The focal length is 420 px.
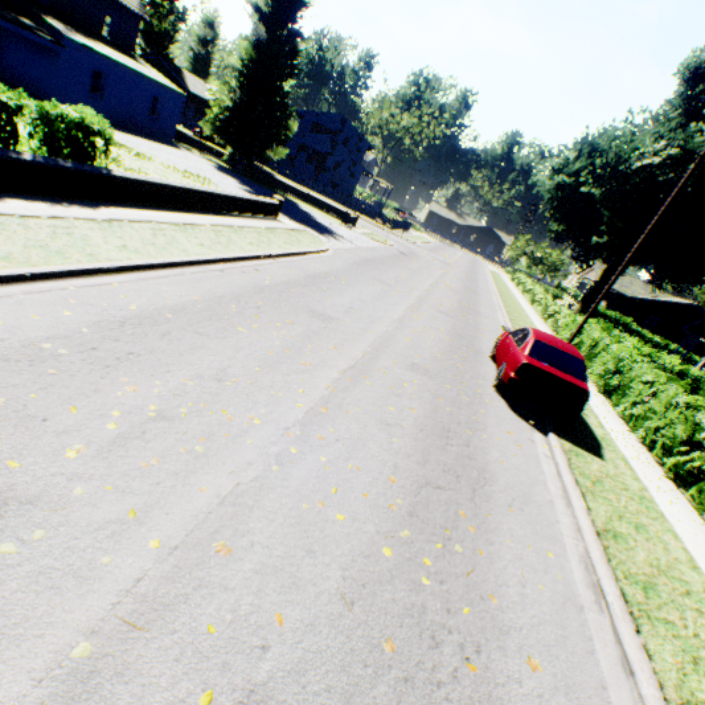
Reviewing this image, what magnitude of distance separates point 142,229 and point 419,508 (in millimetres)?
8861

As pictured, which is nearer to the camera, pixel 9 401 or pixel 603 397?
pixel 9 401

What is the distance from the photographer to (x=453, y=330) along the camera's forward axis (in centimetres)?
1536

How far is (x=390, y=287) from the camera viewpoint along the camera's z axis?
17464 mm

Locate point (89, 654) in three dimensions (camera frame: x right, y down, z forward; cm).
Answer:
(-160, 183, 244)

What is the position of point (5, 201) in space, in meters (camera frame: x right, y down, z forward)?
(-6.62, -2.87, 7.76)

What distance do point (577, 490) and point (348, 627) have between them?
5.69m

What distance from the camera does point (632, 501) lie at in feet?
26.8

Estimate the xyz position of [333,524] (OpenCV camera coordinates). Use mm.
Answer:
(-199, 1784, 4337)

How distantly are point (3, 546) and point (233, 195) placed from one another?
1533cm

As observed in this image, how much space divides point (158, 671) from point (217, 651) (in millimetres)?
394

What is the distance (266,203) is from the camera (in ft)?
61.2

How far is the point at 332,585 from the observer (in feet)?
12.1

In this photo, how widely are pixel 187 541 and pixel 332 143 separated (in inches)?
2205

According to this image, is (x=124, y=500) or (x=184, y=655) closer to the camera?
(x=184, y=655)

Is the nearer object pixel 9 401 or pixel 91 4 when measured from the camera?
pixel 9 401

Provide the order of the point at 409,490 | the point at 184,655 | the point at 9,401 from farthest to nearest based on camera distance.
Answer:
1. the point at 409,490
2. the point at 9,401
3. the point at 184,655

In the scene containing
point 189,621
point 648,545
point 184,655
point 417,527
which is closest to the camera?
point 184,655

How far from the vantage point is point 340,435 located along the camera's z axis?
589 cm

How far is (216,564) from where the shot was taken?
3347 millimetres

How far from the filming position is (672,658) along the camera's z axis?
4.71 meters

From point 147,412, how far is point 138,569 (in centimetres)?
193

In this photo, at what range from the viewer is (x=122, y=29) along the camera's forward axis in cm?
2971
